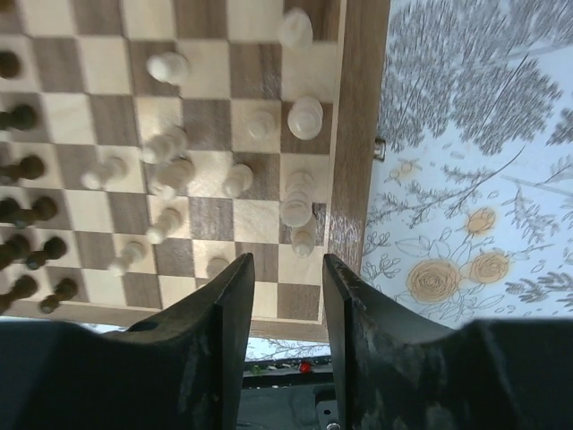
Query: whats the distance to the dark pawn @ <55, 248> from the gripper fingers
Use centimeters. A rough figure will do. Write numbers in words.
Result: nineteen centimetres
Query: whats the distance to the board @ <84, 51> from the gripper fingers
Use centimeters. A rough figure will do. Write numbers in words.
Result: seventeen centimetres
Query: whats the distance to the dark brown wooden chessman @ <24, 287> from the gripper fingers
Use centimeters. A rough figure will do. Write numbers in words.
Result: twenty-three centimetres
